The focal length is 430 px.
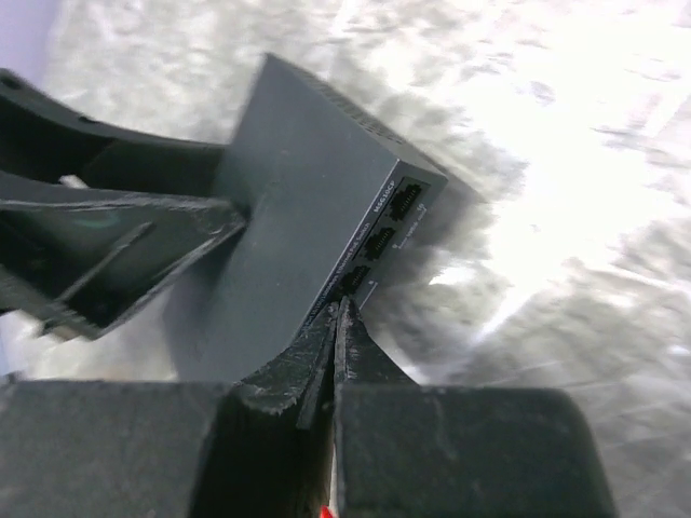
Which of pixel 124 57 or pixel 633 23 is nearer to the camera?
pixel 633 23

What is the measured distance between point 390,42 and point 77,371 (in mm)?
437

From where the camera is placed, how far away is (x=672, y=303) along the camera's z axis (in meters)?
0.115

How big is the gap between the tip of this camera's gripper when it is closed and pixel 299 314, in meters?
0.014

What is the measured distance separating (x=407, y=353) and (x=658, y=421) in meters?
0.083

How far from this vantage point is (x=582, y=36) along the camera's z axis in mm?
127

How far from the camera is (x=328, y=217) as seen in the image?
14.1 centimetres

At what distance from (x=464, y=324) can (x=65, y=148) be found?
7.72 inches

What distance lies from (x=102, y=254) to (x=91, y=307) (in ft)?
0.082

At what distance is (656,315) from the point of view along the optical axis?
0.384 ft

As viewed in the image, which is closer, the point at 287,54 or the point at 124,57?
the point at 287,54

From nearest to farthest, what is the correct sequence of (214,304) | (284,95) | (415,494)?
(415,494), (284,95), (214,304)

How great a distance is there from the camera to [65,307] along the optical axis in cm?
17.2

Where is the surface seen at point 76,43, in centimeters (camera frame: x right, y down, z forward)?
(-26.3, -20.2, 39.9)

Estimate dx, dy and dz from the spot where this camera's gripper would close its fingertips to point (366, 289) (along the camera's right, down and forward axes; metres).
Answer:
(0.010, -0.007, 0.002)

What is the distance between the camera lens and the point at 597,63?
0.124m

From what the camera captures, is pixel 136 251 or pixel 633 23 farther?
pixel 136 251

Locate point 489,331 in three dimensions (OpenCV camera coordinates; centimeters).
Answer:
(4.8, 2.6, 14.8)

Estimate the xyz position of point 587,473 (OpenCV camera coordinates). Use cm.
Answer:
(1.7, 1.6, 3.0)

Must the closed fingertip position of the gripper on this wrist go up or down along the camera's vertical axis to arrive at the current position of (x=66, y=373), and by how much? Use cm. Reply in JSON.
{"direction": "down", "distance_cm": 10.6}

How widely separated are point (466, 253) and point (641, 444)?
0.076m

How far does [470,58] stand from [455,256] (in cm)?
7.0

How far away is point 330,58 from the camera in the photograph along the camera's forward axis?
192 mm

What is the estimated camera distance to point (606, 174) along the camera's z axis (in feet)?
0.406

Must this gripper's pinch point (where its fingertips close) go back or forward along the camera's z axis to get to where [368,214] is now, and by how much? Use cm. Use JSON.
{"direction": "back", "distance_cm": 2.1}

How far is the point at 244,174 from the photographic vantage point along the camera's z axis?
0.610 feet

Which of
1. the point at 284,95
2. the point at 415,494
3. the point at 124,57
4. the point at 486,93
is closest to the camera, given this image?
the point at 415,494
